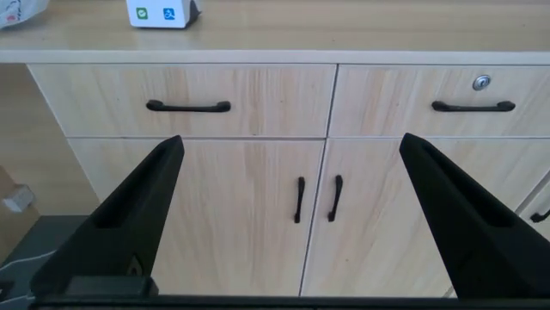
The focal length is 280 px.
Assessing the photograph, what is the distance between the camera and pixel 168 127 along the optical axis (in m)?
0.46

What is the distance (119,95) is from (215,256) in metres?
0.46

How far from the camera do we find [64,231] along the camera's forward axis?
1.23 meters

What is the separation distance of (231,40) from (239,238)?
454mm

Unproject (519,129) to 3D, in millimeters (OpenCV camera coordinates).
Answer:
(440, -49, 496)

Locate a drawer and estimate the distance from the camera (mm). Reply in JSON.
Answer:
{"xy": [190, 98], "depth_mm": 427}

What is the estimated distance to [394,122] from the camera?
468mm

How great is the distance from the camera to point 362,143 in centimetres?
49.6

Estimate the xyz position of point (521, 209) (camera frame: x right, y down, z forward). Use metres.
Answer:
(0.589, 0.125, 0.661)

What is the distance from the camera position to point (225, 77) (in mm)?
404

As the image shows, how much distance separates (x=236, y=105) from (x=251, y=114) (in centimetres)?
2.7

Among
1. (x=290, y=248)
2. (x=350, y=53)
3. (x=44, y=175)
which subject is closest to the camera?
(x=350, y=53)

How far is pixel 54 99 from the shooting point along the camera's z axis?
425 millimetres

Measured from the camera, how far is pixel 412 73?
0.41m

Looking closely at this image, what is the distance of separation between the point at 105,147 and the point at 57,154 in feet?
2.67

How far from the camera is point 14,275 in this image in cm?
110.6

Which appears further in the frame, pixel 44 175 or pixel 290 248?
pixel 44 175

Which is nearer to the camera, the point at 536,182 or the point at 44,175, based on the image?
the point at 536,182
